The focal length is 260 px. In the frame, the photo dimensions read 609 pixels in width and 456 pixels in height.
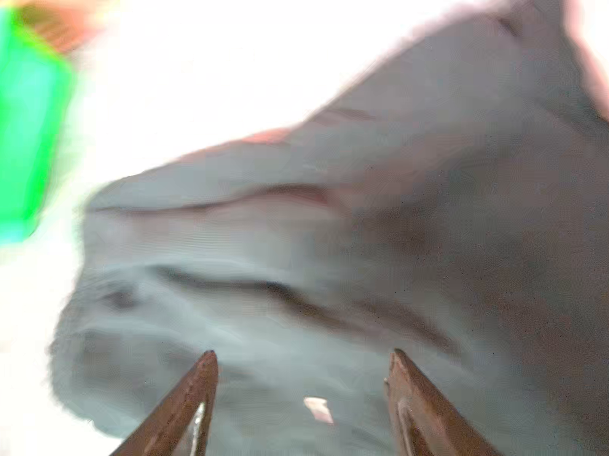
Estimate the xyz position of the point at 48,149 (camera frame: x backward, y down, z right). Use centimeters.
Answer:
(-41.2, -12.2, -42.7)

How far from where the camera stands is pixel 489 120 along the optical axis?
173 mm

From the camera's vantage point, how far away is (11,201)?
371 millimetres

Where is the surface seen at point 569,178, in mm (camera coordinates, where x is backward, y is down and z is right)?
(-153, -27, 154)

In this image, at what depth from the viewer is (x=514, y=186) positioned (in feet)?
0.533

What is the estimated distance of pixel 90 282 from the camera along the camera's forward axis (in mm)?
228

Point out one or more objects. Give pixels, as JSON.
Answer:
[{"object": "black shorts", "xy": [372, 236]}]

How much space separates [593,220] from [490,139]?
6.8 cm

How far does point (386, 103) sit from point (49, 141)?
0.536 metres

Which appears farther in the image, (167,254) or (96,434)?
(96,434)

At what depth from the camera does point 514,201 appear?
0.530 feet

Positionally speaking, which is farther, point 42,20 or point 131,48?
point 42,20

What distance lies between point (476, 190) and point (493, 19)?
0.118m

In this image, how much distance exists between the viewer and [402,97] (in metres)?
0.199

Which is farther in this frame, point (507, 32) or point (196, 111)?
point (196, 111)

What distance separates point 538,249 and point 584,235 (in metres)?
0.022

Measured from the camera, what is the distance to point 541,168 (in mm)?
159

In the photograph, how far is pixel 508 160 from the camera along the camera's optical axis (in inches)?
6.53
